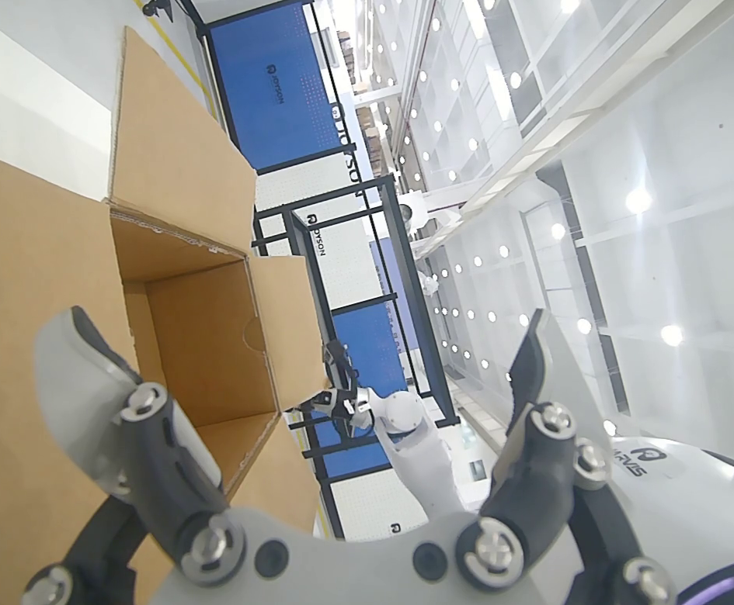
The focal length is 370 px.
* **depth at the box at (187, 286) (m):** 0.5
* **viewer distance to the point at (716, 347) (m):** 3.9
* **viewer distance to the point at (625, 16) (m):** 3.6
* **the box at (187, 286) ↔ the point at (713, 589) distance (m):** 0.6
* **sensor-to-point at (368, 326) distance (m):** 3.4
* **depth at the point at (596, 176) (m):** 4.6
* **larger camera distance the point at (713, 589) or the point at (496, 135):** point at (496, 135)
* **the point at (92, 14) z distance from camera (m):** 1.6
